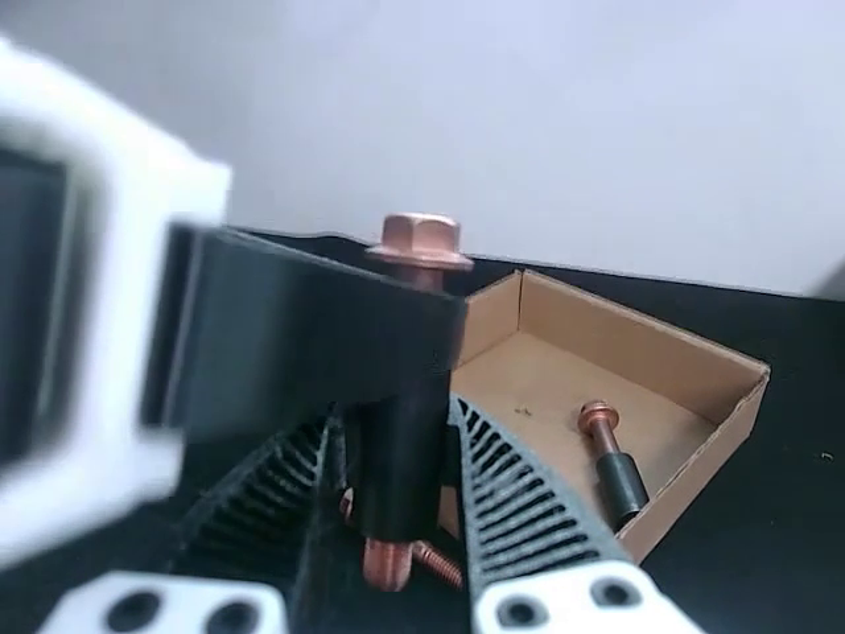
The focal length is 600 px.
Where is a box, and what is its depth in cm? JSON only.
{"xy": [549, 346], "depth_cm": 39.6}
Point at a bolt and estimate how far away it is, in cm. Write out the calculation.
Location: (597, 419)
Endpoints: (578, 429), (615, 427)
Size in the image = sqrt((615 - 578)**2 + (429 - 427)**2) = 37 px
Real size ~ 1.9 cm
Distance from the camera = focal length * real size / size in the image = 600 * 1.9 / 37 = 30.8 cm
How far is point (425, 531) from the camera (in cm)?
12.9
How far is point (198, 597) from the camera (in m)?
0.073
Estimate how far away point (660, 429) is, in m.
0.324
